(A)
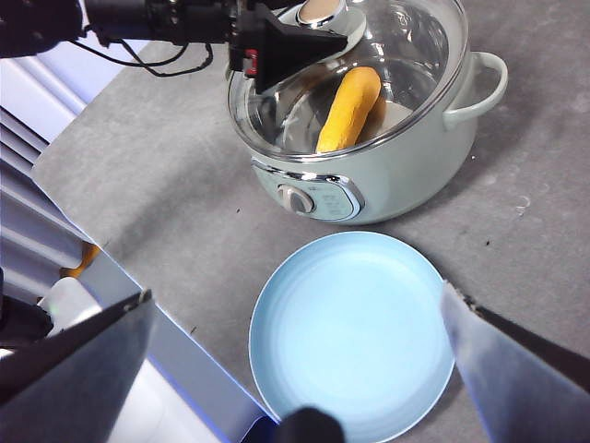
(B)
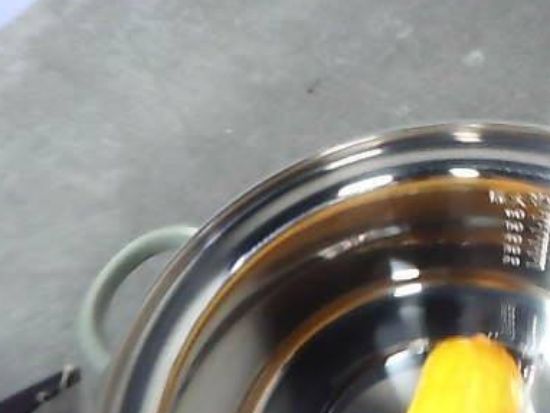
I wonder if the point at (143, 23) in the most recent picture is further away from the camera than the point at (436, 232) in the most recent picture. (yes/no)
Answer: yes
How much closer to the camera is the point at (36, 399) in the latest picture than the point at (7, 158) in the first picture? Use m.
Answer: 1.29
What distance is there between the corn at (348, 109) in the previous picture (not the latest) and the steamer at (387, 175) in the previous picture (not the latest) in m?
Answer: 0.11
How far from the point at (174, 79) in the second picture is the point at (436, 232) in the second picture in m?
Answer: 0.34
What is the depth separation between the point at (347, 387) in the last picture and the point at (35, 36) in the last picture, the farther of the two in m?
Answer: 0.35
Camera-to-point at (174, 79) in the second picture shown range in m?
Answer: 0.56
